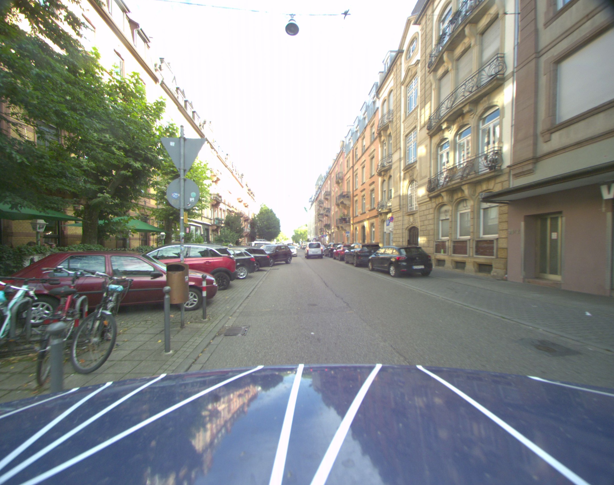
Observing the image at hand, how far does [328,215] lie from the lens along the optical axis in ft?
164

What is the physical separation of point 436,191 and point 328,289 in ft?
28.0

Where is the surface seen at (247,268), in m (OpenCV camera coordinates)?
(-2.73, 1.18, 10.40)

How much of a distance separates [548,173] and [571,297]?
3.88m

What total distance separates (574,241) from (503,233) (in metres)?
2.40

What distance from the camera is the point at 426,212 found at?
1429 centimetres

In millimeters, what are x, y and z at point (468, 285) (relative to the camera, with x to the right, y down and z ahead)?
(6046, 1607, 8719)

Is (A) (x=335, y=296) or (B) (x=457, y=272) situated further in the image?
(B) (x=457, y=272)

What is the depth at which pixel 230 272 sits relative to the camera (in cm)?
784

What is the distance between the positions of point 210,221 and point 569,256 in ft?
112

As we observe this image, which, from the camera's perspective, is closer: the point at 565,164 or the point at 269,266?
the point at 565,164

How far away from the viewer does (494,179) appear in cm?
955

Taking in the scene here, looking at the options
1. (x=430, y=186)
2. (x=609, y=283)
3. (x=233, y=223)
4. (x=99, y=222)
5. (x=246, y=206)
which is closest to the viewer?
(x=609, y=283)

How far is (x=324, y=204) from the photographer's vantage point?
5571 centimetres

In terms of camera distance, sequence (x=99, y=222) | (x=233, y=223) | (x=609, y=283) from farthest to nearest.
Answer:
(x=233, y=223) > (x=99, y=222) > (x=609, y=283)

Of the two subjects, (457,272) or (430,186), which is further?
(430,186)

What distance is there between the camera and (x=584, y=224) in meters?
6.56

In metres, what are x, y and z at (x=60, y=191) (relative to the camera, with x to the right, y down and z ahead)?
(-5.68, -1.18, 5.20)

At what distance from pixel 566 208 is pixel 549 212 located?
1.40 ft

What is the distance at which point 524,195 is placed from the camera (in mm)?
7194

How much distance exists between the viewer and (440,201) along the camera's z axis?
42.1ft

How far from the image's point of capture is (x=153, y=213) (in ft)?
54.4

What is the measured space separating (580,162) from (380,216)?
14.5 meters
